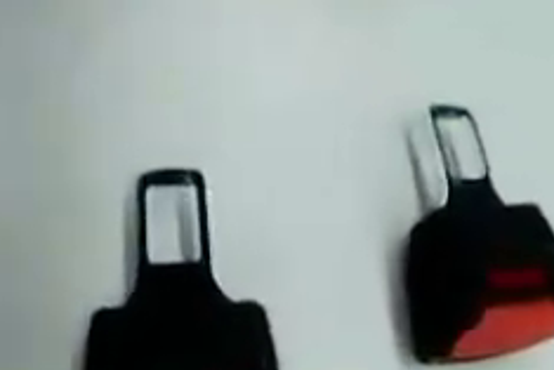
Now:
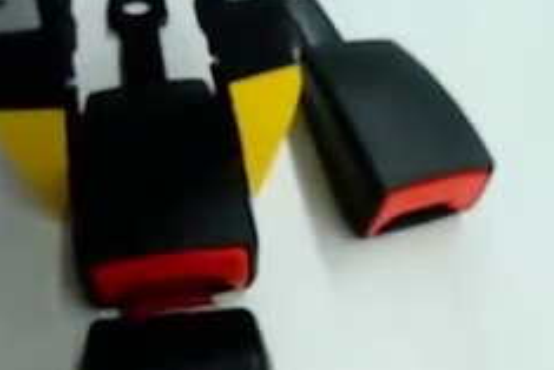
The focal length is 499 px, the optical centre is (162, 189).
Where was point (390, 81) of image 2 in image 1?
out of view
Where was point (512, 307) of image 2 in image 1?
out of view
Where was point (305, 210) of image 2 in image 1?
out of view
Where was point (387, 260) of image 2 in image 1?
out of view
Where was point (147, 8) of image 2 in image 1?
out of view
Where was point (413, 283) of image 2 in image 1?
out of view
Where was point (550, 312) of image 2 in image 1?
out of view
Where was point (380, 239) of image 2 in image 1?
out of view
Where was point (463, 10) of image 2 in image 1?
out of view
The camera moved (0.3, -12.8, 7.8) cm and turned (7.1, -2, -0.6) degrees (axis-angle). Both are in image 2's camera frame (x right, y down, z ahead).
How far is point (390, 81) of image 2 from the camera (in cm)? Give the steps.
In image 1: out of view, so can't triangulate
Estimated depth ≈ 15.8 cm
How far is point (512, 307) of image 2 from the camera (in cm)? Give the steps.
In image 1: out of view, so can't triangulate
Estimated depth ≈ 14.0 cm
